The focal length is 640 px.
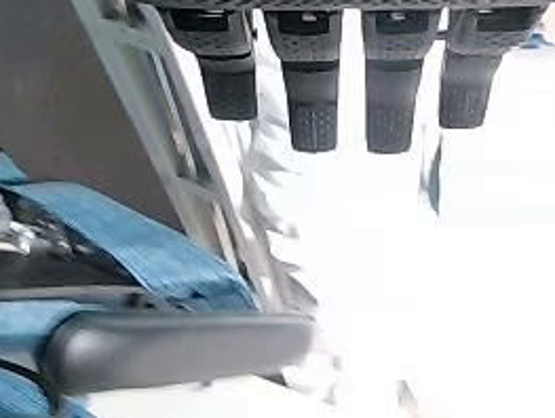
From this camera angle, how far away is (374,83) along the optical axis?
0.543 feet

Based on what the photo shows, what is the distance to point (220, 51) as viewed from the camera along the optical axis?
133mm

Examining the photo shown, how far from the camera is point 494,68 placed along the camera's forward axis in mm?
135

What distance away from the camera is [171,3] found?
88 mm
